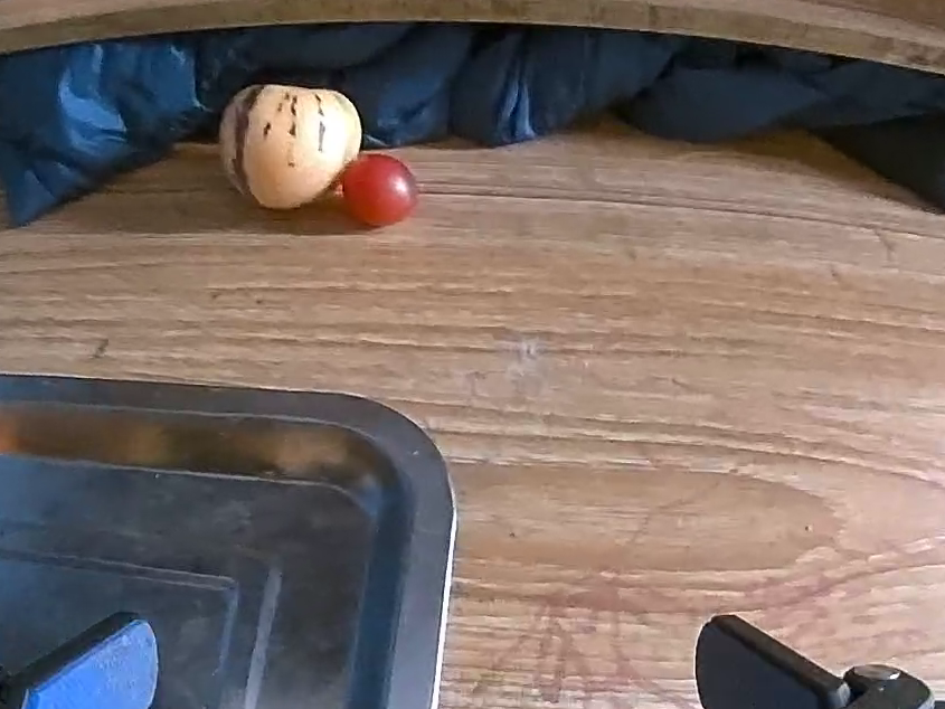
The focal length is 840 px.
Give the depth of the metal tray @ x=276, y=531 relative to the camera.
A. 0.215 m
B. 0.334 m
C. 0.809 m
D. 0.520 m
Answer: A. 0.215 m
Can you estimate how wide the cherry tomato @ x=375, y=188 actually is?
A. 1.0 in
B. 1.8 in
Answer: A. 1.0 in
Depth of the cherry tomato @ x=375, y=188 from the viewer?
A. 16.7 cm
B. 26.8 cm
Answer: B. 26.8 cm
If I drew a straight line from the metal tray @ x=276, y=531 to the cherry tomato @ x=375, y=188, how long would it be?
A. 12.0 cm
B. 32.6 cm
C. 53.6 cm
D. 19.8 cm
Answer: A. 12.0 cm
